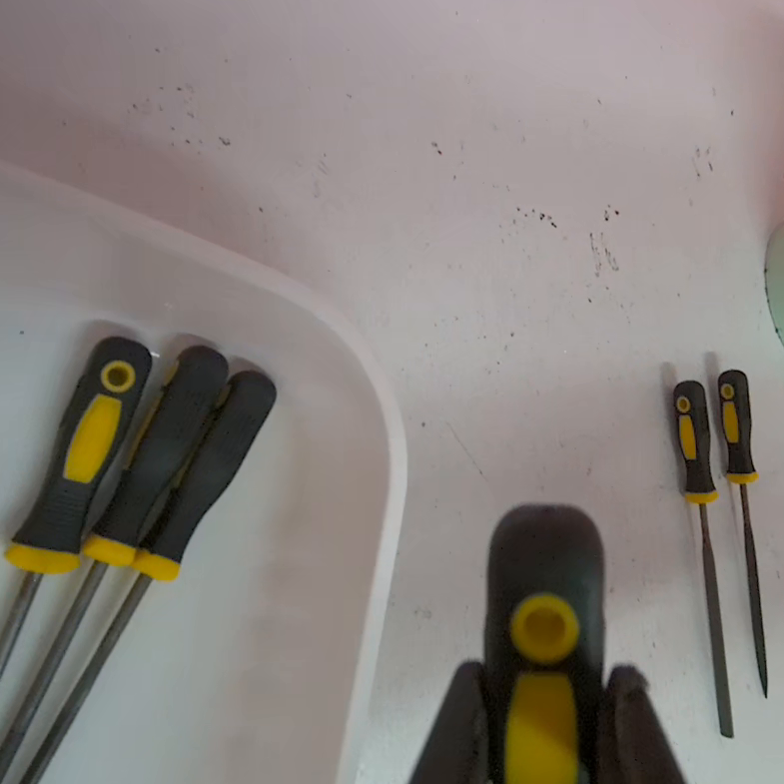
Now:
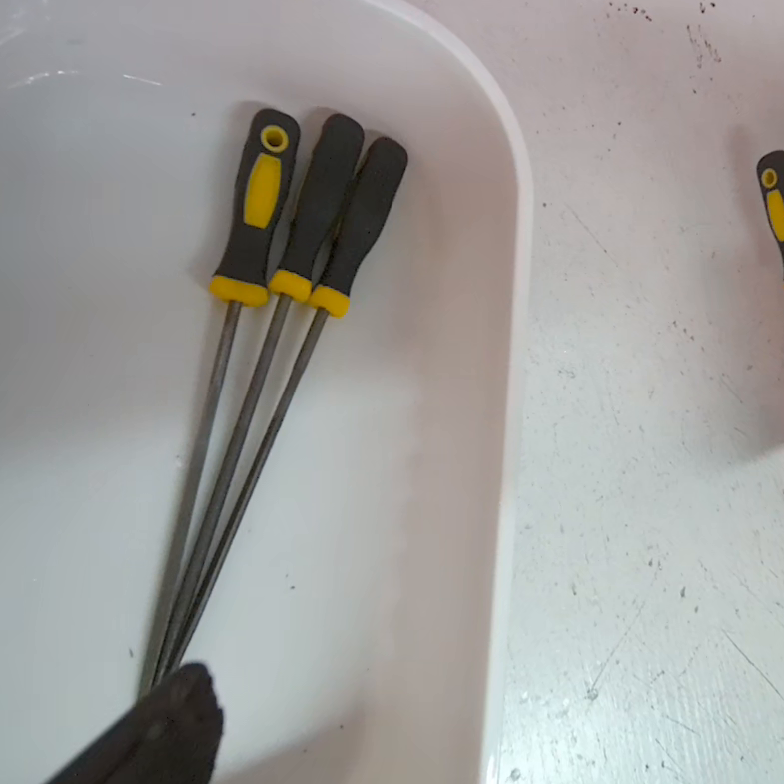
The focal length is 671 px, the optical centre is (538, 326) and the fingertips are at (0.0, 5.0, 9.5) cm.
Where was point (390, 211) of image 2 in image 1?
[245, 459]
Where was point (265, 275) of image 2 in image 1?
[79, 539]
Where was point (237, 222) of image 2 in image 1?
[55, 476]
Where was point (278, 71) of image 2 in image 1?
[133, 298]
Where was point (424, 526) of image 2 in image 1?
out of view
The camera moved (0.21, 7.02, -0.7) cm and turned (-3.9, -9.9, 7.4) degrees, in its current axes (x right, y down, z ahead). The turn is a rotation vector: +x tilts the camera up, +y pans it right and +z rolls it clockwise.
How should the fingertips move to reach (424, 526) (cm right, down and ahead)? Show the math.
In image 1: out of view, so can't triangulate
Depth by eye ≈ 22.8 cm
Right of the camera ≈ -3.9 cm
Down from the camera ≈ 6.4 cm
From the fingertips = (right, down, depth) - fingertips = (-3.9, 6.4, 22.8) - (0.0, 5.0, 9.5) = (-3.9, 1.4, 13.3) cm
Between the fingers? no
